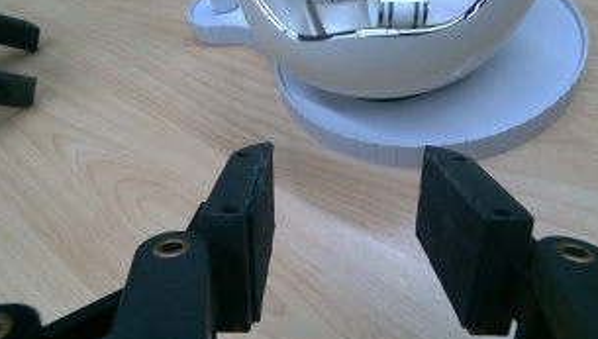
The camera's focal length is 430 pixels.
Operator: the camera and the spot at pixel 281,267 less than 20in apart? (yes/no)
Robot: Yes.
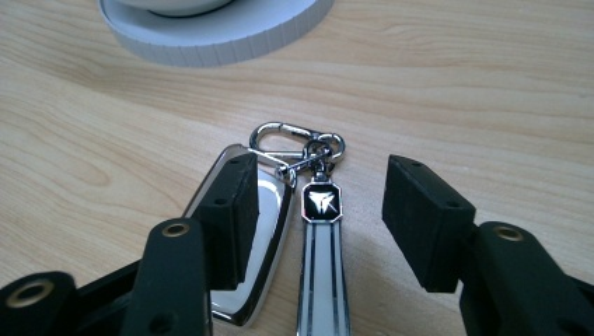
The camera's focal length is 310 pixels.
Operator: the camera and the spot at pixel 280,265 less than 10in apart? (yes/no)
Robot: Yes.
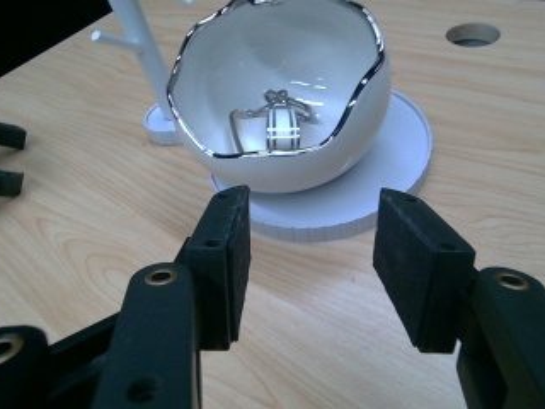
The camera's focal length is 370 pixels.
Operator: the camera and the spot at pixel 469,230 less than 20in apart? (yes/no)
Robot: Yes.
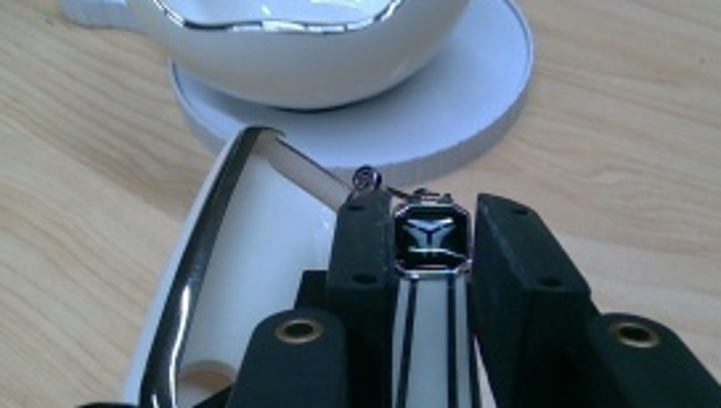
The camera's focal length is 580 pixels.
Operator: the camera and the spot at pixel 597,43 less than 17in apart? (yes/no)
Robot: Yes.
